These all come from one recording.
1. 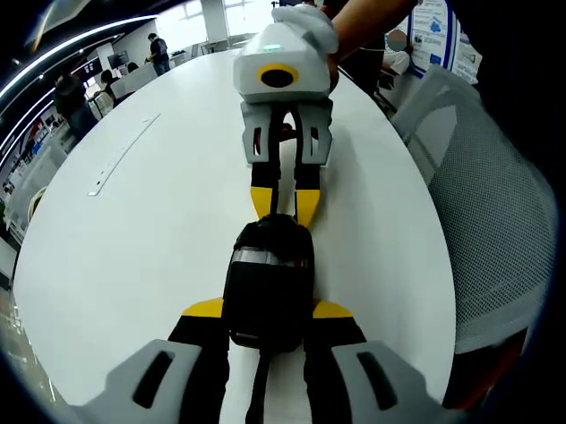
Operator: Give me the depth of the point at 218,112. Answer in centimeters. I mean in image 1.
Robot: 35.1 centimeters.
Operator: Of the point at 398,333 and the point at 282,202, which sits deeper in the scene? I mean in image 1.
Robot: The point at 282,202.
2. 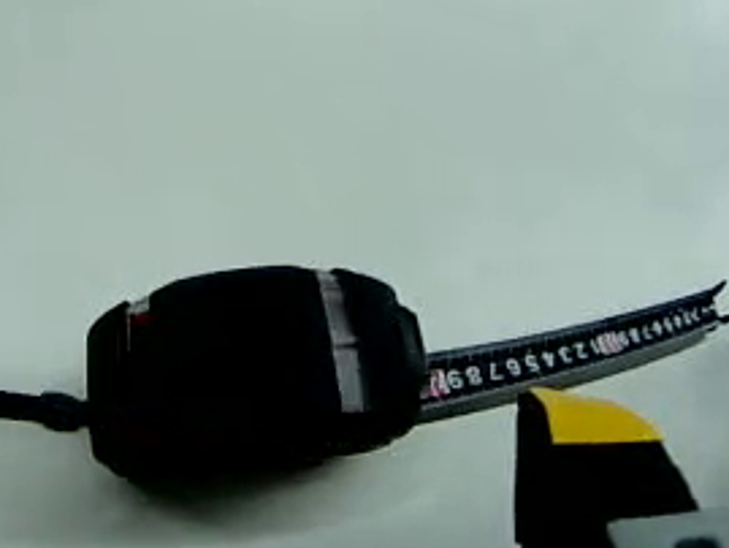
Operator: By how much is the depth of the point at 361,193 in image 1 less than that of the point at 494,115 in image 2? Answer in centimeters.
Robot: 7.7 centimeters.
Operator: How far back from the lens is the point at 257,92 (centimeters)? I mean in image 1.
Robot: 12.9 centimeters.
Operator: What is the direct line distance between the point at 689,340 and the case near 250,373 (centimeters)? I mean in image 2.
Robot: 27.6 centimeters.
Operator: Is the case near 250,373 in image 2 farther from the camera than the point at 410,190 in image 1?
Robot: No.
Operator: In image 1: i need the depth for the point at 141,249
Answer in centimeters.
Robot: 17.6 centimeters.
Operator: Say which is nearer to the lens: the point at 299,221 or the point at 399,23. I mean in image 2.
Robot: The point at 299,221.
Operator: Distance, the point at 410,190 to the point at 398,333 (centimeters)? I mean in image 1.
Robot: 18.8 centimeters.
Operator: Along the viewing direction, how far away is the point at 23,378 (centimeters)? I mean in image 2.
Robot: 15.9 centimeters.
